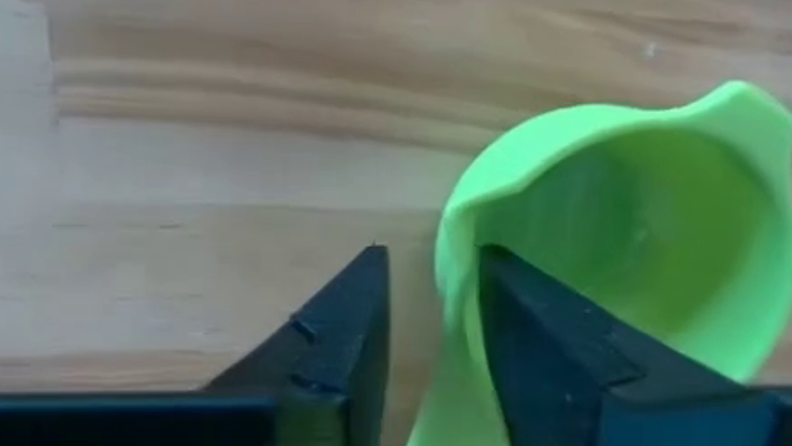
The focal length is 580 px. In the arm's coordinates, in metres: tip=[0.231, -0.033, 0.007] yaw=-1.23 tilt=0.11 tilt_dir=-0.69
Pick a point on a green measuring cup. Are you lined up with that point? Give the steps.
Green measuring cup: pixel (645, 240)
Going straight down, the gripper lands at: (423, 222)
Gap right in the picture ≈ 0.048 m
Gap up in the picture ≈ -0.002 m
Picture right, in the arm's axes = (cos(yaw), sin(yaw)) = (cos(-1.23), sin(-1.23)) = (0.334, -0.942)
Picture up, in the arm's axes = (-sin(yaw), cos(yaw)) = (0.942, 0.334)
Move = gap right × picture right + gap up × picture up = 0.048 × (0.334, -0.942) + (-0.002) × (0.942, 0.334) = (0.014, -0.046) m
Target = tip + move = (0.231, -0.033) + (0.014, -0.046) = (0.245, -0.079) m
Distance to move = √(0.014² + (-0.046)²) = 0.048 m
Lined up (within 0.02 m)? 0.048 ≥ 0.02, so no
